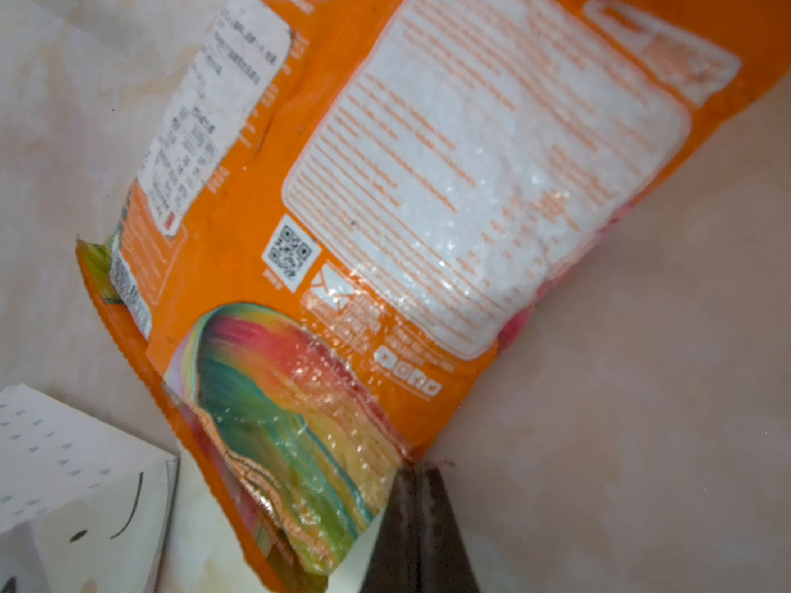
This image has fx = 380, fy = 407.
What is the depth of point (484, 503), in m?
0.091
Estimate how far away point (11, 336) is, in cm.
19.8
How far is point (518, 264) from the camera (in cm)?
7.3
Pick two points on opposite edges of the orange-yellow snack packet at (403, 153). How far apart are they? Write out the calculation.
Actual size ≈ 10.2 cm
Opposite edges: (230, 0), (551, 284)
Size in the image = √((551 − 230)² + (284 − 0)²) = 429 px
